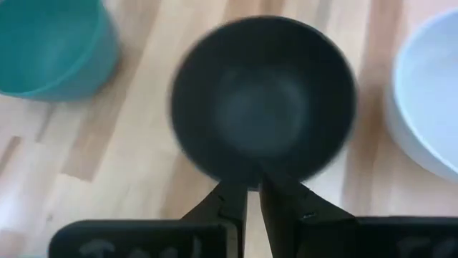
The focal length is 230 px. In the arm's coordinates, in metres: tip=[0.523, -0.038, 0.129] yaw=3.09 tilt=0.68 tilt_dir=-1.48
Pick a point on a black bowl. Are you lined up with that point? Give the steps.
Black bowl: pixel (265, 94)
Going straight down, the gripper lands at: (255, 189)
Error right in the picture ≈ 0.013 m
Error up in the picture ≈ 0.096 m
Picture right, in the arm's axes = (cos(yaw), sin(yaw)) = (cos(3.09), sin(3.09)) = (-0.999, 0.052)
Picture up, in the arm's axes = (-sin(yaw), cos(yaw)) = (-0.052, -0.999)
Move = error right × picture right + error up × picture up = 0.013 × (-0.999, 0.052) + 0.096 × (-0.052, -0.999) = (-0.018, -0.095) m
New position = tip + move = (0.523, -0.038) + (-0.018, -0.095) = (0.505, -0.133) m
Length of the move = √((-0.018)² + (-0.095)²) = 0.097 m
Lined up (within 0.02 m)? 0.097 ≥ 0.02, so no
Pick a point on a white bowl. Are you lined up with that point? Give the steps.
White bowl: pixel (422, 95)
Going straight down, the gripper lands at: (255, 189)
Error right in the picture ≈ 0.176 m
Error up in the picture ≈ 0.093 m
Picture right, in the arm's axes = (cos(yaw), sin(yaw)) = (cos(3.09), sin(3.09)) = (-0.999, 0.052)
Picture up, in the arm's axes = (-sin(yaw), cos(yaw)) = (-0.052, -0.999)
Move = error right × picture right + error up × picture up = 0.176 × (-0.999, 0.052) + 0.093 × (-0.052, -0.999) = (-0.181, -0.084) m
New position = tip + move = (0.523, -0.038) + (-0.181, -0.084) = (0.342, -0.122) m
Length of the move = √((-0.181)² + (-0.084)²) = 0.200 m
Lined up (within 0.02 m)? 0.200 ≥ 0.02, so no
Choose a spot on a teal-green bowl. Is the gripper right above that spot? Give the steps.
Teal-green bowl: pixel (59, 42)
Going straight down, the gripper lands at: (255, 189)
Error right in the picture ≈ -0.252 m
Error up in the picture ≈ 0.186 m
Picture right, in the arm's axes = (cos(yaw), sin(yaw)) = (cos(3.09), sin(3.09)) = (-0.999, 0.052)
Picture up, in the arm's axes = (-sin(yaw), cos(yaw)) = (-0.052, -0.999)
Move = error right × picture right + error up × picture up = -0.252 × (-0.999, 0.052) + 0.186 × (-0.052, -0.999) = (0.242, -0.199) m
New position = tip + move = (0.523, -0.038) + (0.242, -0.199) = (0.765, -0.237) m
Length of the move = √(0.242² + (-0.199)²) = 0.313 m
Lined up (within 0.02 m)? 0.313 ≥ 0.02, so no
